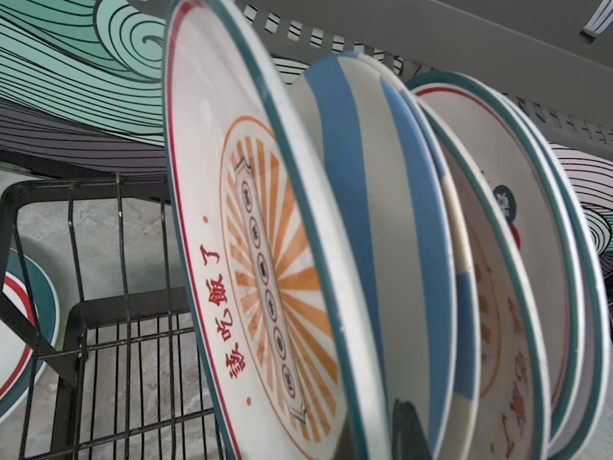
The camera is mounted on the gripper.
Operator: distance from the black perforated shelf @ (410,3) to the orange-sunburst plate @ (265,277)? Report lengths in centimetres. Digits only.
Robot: 14.8
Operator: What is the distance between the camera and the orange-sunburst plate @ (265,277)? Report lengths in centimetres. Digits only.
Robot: 16.4
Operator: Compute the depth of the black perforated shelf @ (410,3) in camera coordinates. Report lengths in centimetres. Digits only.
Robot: 19.3
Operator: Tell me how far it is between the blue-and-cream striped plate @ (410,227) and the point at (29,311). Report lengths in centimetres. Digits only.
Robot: 45.1
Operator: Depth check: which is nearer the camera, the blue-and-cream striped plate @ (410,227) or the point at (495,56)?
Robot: blue-and-cream striped plate @ (410,227)
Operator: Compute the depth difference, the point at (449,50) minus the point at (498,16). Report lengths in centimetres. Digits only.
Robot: -9.0
